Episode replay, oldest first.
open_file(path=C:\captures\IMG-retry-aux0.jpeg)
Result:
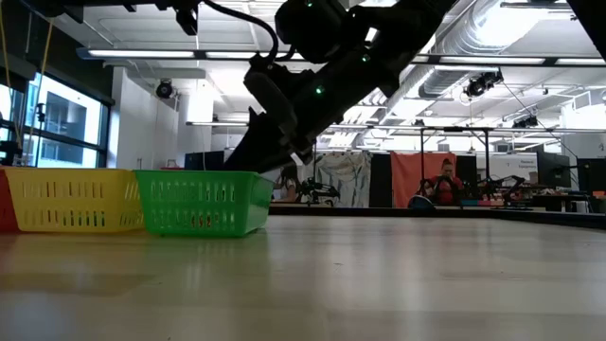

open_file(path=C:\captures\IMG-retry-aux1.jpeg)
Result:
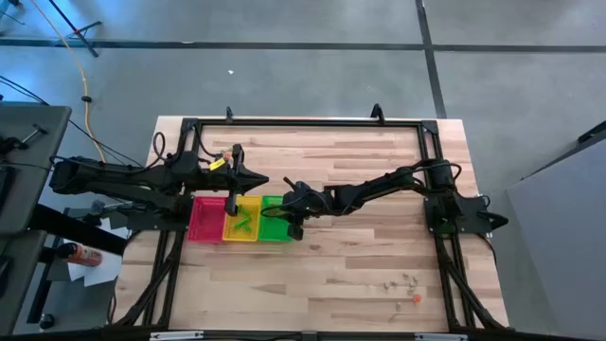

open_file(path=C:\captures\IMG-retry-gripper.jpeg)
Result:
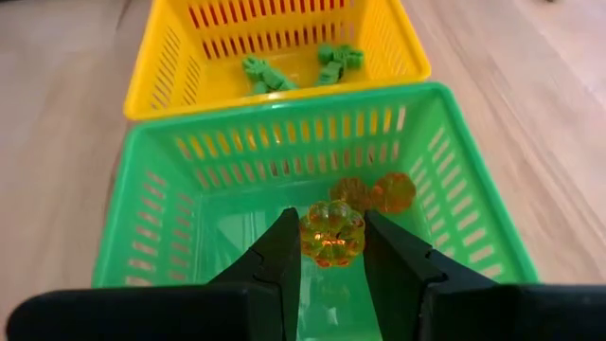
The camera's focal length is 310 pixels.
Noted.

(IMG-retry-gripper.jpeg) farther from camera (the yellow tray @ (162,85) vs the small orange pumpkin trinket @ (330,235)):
The yellow tray
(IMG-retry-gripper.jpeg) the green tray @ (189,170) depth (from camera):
0.17 m
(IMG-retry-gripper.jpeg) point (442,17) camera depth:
0.26 m
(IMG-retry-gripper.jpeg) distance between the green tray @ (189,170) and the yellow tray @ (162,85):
0.06 m
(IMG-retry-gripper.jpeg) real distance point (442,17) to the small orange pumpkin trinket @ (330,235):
0.24 m
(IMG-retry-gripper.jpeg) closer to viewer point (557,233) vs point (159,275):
Point (159,275)
